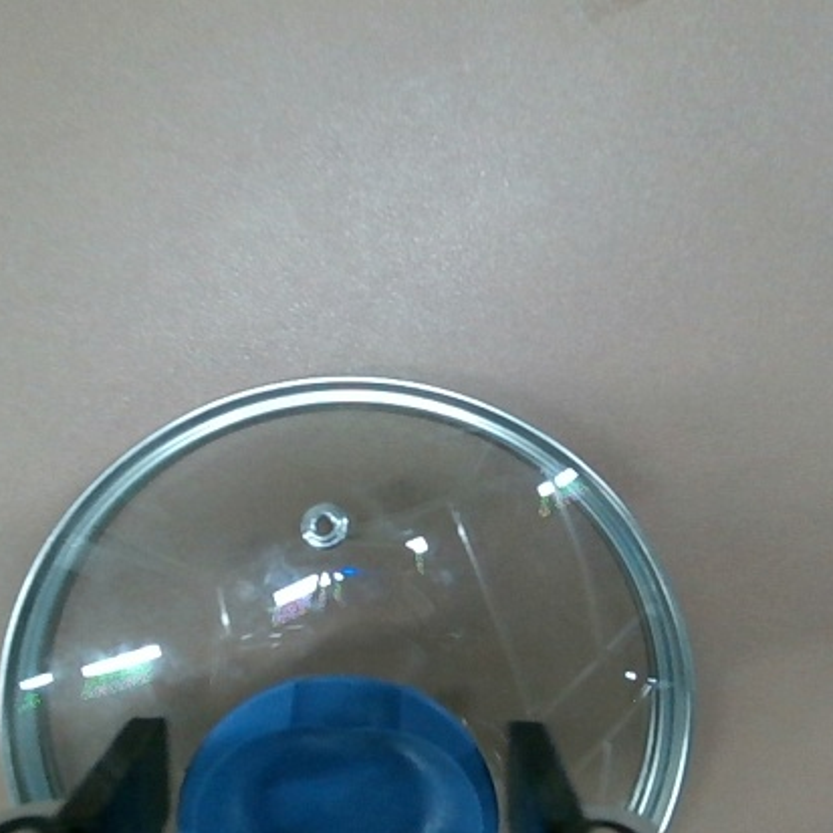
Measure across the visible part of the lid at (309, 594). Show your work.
True span ≈ 15.9 cm
Edge pixels: (26, 581), (677, 612)
Apparent span = √((677 - 26)² + (612 - 581)²) = 652 px
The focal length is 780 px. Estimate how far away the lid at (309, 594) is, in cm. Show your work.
Depth = focal length × true span / apparent span = 780 × 15.9 / 652 = 19.0 cm
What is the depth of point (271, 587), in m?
0.189
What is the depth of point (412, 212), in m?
0.190
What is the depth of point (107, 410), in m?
0.193
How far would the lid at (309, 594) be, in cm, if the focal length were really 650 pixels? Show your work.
Depth = focal length × true span / apparent span = 650 × 15.9 / 652 = 15.9 cm
